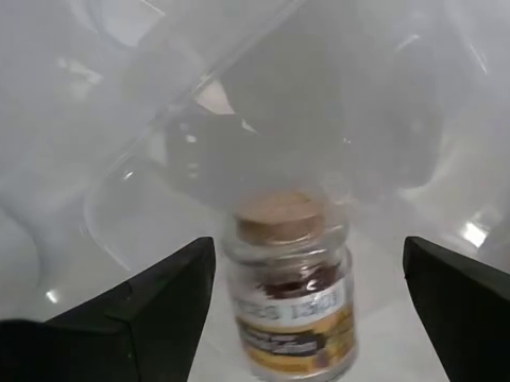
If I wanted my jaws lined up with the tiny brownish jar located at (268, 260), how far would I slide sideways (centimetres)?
Left by 1.4cm.

